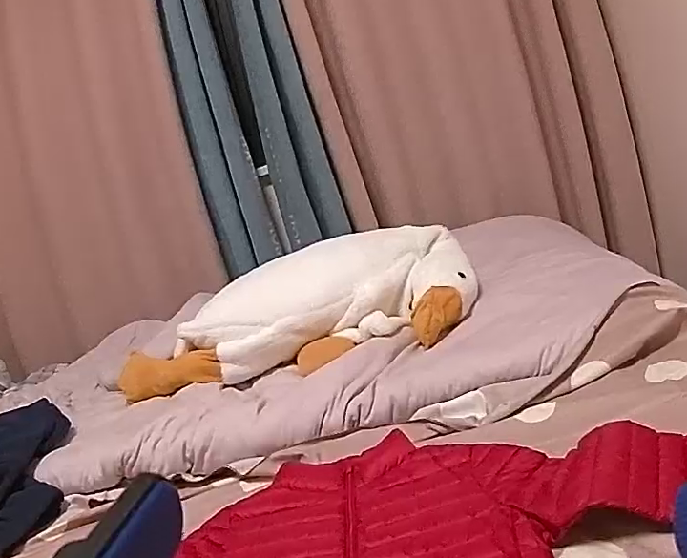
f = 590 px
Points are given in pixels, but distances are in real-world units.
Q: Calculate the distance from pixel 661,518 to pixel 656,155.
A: 126 centimeters
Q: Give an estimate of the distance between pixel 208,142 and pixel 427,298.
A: 83 centimeters
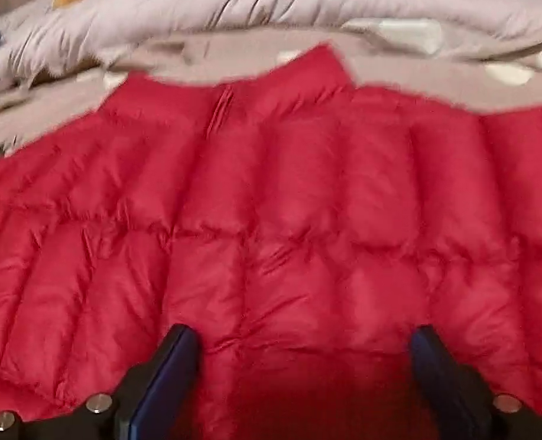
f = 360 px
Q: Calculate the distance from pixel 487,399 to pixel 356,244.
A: 8 centimeters
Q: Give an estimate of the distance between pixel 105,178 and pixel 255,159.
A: 8 centimeters
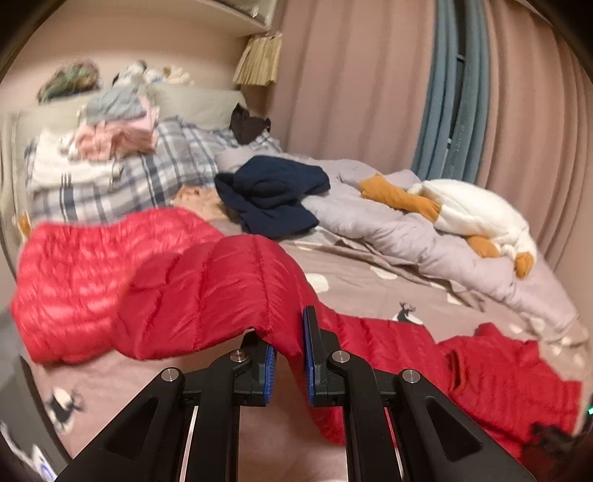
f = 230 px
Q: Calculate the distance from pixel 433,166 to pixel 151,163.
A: 124 centimeters
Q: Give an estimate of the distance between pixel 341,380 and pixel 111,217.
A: 61 centimeters
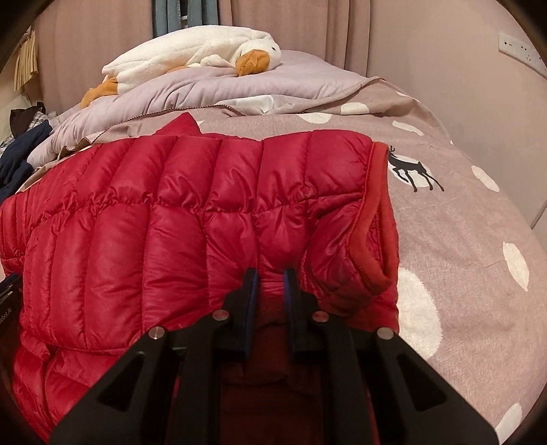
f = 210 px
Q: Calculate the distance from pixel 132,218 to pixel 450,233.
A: 24 centimeters
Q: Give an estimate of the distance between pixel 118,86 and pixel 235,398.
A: 68 centimeters
